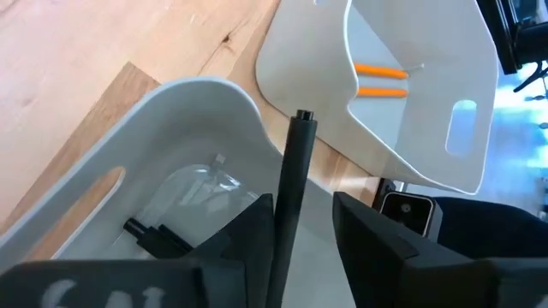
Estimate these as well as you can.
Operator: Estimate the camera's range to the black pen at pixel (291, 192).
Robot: roughly 10.1cm
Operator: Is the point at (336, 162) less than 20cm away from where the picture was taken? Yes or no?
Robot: no
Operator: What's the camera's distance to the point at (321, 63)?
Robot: roughly 12.9cm
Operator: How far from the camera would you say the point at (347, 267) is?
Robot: roughly 9.0cm
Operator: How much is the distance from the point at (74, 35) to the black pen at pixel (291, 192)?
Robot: roughly 12.4cm
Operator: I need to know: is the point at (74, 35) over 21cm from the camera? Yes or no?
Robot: no
